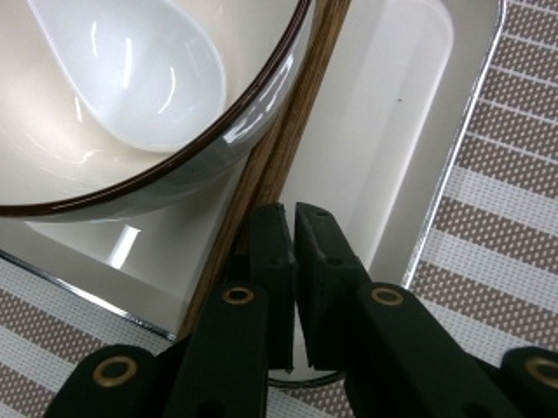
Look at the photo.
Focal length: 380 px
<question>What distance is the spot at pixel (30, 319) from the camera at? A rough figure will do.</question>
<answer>~0.13 meters</answer>
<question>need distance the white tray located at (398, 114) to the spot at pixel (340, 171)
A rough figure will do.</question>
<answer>~0.03 meters</answer>
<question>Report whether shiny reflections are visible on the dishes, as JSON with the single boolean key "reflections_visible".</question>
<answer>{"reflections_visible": true}</answer>
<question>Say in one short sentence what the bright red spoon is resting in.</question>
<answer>The spoon is white, not bright red, and it is resting in a bowl.</answer>
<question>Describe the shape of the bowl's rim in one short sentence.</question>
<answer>The visible part of the bowl's rim is a smooth, rounded curve.</answer>
